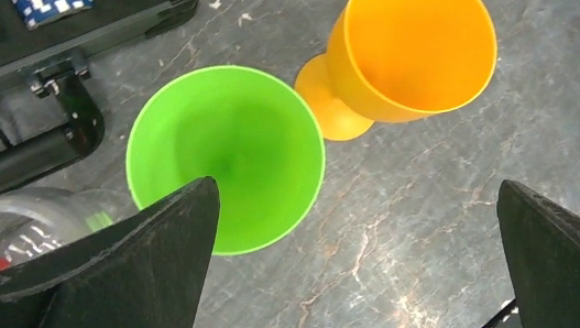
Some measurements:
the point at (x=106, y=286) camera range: 3.6 in
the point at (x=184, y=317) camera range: 5.0 in
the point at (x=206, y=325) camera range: 14.5 in
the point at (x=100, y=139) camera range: 13.9 in
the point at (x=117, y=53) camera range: 14.5 in
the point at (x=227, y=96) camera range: 10.0 in
